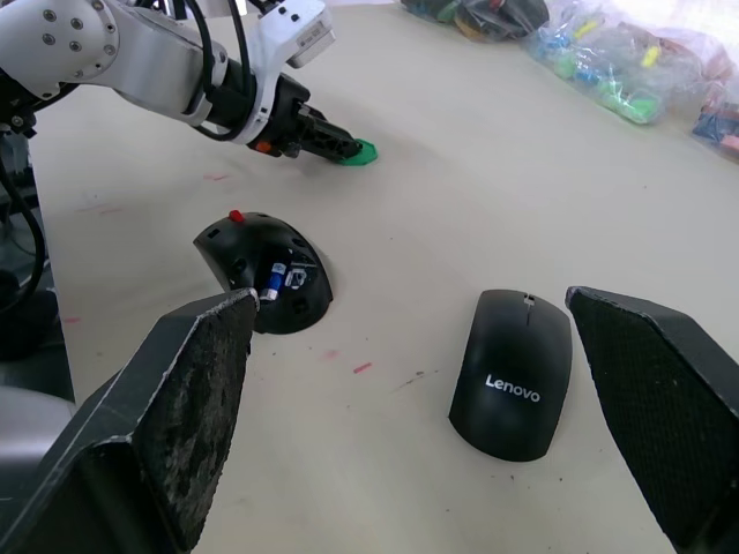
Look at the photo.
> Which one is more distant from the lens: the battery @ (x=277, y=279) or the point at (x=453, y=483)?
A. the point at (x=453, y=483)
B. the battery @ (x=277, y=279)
B.
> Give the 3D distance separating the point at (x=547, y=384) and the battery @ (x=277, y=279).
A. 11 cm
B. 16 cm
B.
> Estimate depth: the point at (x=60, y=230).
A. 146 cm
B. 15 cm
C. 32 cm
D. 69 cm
C.
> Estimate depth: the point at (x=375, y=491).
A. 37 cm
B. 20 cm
B.
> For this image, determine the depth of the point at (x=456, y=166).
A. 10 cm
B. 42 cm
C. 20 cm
B.
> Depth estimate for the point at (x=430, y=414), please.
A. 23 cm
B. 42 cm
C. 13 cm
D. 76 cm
A.
